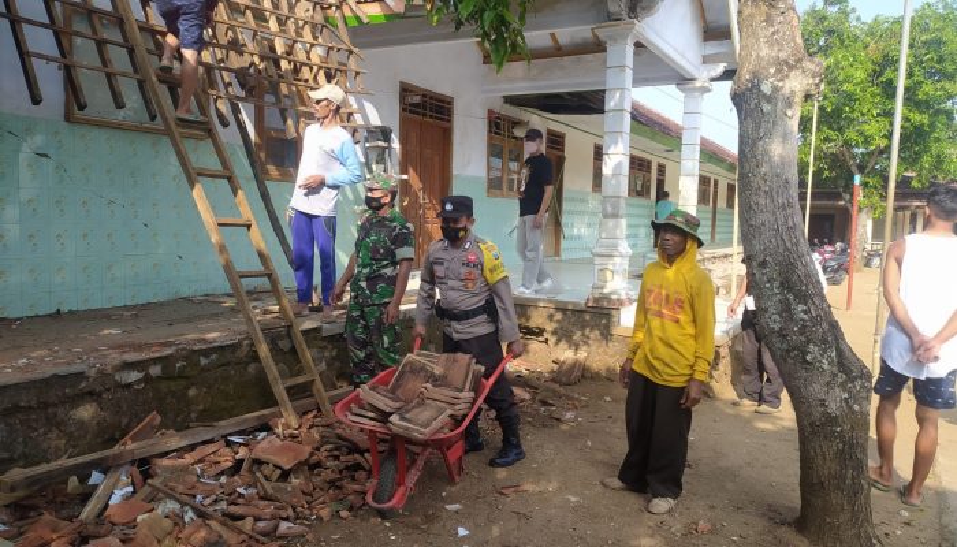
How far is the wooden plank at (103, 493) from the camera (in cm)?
349.4
